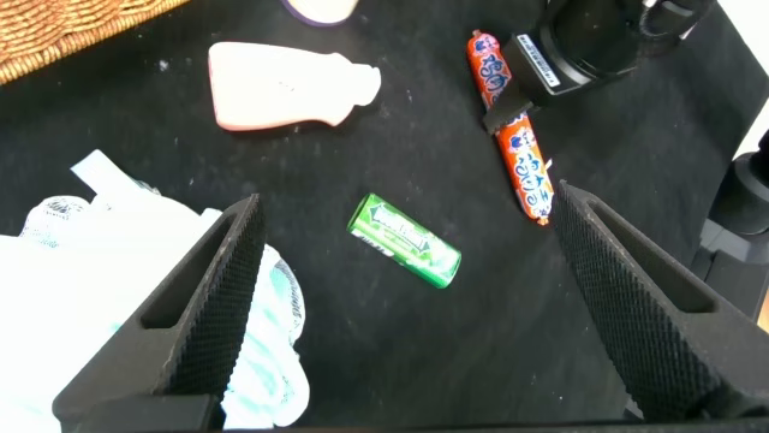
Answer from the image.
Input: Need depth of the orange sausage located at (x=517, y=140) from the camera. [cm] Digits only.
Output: 32.4
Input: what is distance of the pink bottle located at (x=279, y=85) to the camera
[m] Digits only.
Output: 0.243
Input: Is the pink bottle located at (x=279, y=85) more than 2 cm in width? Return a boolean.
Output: True
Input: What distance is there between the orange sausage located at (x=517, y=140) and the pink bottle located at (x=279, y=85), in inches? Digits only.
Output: 7.8
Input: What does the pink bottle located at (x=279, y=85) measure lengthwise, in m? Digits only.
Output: 0.113
